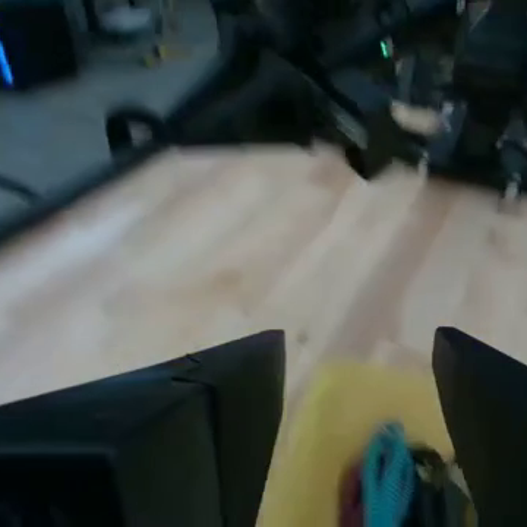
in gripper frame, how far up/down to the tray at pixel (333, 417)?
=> Down by 12.3 centimeters.
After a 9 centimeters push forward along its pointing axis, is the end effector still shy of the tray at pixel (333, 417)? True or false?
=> True.
